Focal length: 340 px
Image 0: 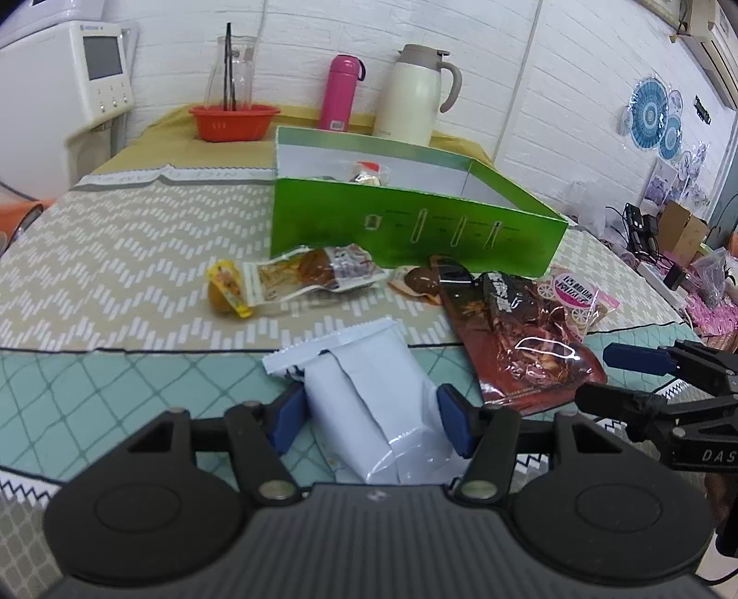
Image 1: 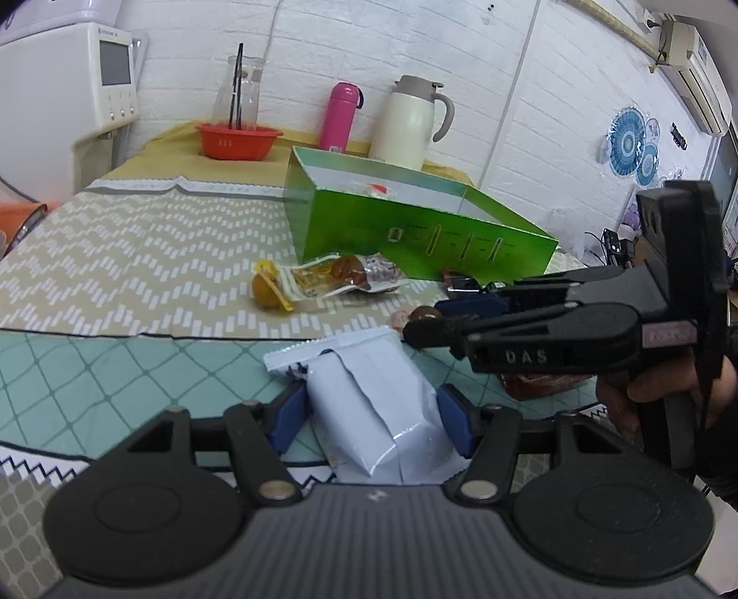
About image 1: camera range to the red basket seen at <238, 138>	53.5 centimeters
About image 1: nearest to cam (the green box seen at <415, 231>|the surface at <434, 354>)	the surface at <434, 354>
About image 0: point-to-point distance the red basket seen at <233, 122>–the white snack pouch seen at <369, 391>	57.0 centimeters
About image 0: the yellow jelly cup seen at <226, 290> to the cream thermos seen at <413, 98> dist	63.0 centimeters
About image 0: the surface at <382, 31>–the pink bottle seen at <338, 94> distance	20.7 centimeters
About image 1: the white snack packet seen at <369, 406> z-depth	13.8 centimeters
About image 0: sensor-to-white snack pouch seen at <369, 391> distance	14.3 centimeters
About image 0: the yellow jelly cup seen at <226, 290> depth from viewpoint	18.7 centimeters
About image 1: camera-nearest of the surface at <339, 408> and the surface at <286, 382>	the surface at <339, 408>
